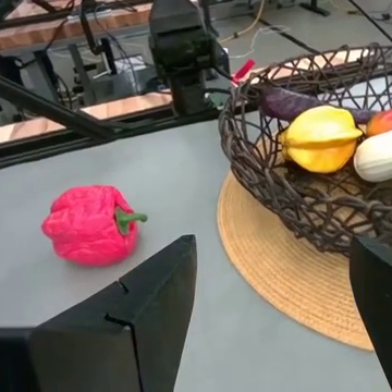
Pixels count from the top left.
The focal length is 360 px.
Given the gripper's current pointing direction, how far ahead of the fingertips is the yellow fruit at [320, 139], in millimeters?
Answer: approximately 264 millimeters
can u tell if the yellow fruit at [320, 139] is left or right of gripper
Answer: right
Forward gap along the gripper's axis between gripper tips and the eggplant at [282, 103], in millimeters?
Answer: approximately 296 millimeters
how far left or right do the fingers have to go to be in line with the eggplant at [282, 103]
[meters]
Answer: 0.027 meters to the right
